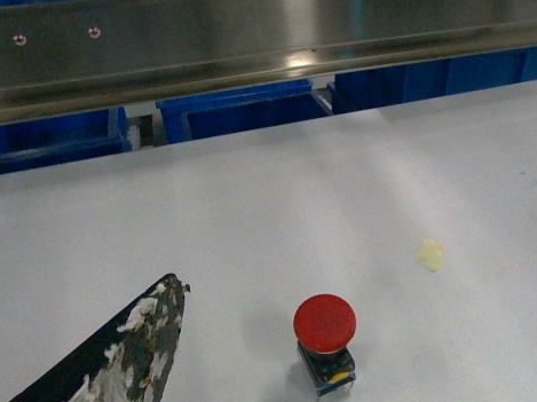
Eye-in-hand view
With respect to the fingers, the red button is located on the left.
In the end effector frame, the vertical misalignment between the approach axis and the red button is 140 millimetres down.
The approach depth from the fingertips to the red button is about 122 millimetres.
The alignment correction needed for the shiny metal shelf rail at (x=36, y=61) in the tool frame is 262 millimetres left and 38 millimetres down.
